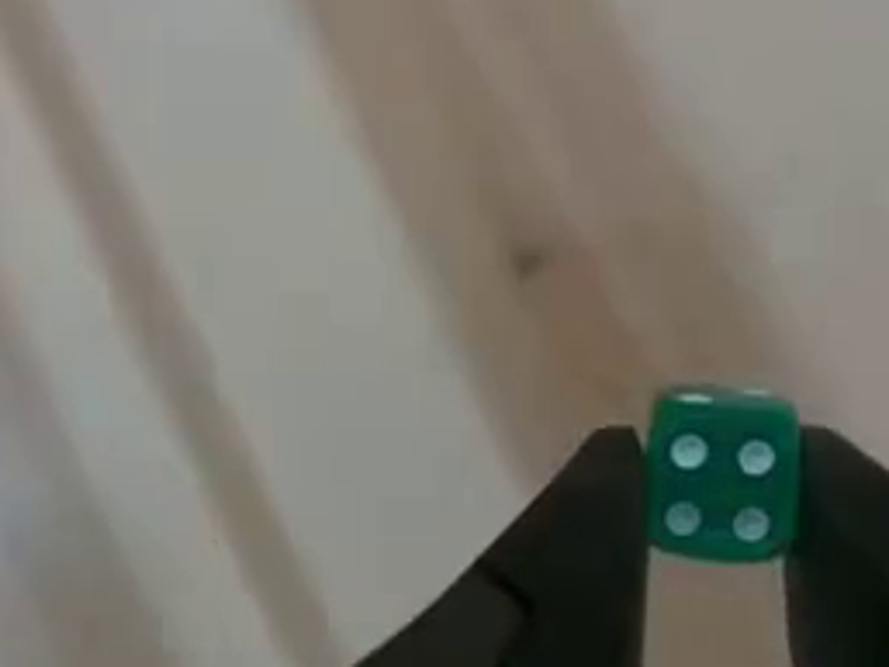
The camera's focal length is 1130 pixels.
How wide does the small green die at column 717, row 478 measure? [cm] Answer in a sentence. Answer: A gripper closing on the small green die at column 717, row 478 needs an opening of about 1.3 centimeters.
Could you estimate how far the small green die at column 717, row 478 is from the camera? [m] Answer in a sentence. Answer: The small green die at column 717, row 478 has a depth from the camera of 0.094 meters.
